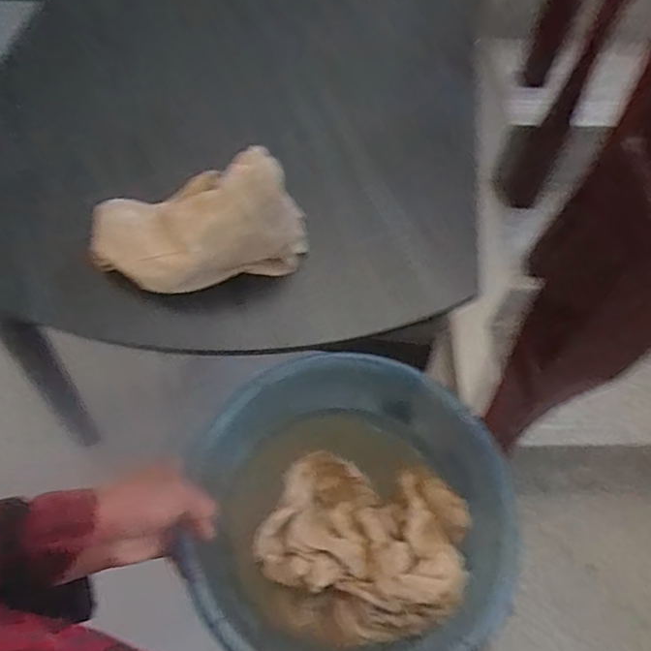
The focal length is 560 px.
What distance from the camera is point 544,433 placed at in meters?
1.135

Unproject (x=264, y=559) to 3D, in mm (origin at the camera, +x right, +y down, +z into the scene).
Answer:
(-55, 211, 504)

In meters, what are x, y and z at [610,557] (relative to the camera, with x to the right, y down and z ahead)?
(0.648, 0.527, 1.267)

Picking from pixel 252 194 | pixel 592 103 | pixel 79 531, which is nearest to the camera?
pixel 79 531

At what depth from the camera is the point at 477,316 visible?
1216mm

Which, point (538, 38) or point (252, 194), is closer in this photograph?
point (252, 194)

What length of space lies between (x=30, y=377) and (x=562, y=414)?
0.999 meters

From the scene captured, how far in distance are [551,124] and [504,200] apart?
17.1 centimetres

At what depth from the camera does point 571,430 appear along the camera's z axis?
1.130 metres

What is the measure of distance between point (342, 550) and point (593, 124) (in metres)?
0.966

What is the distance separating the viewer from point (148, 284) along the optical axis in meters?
0.684

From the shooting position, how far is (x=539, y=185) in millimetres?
1171

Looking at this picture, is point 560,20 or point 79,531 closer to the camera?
point 79,531

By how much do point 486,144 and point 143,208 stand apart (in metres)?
0.754

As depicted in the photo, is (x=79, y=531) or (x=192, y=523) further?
(x=192, y=523)

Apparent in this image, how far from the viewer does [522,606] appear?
1159 millimetres

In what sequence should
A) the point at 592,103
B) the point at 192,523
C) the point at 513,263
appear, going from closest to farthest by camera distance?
the point at 192,523 → the point at 592,103 → the point at 513,263

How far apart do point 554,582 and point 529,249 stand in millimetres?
707

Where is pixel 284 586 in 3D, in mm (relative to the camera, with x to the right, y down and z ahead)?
(-37, 234, 500)

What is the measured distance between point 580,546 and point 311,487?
97.3 cm

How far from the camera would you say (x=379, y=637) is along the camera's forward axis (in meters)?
0.485

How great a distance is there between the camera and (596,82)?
103.2cm

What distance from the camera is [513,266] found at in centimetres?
117.0
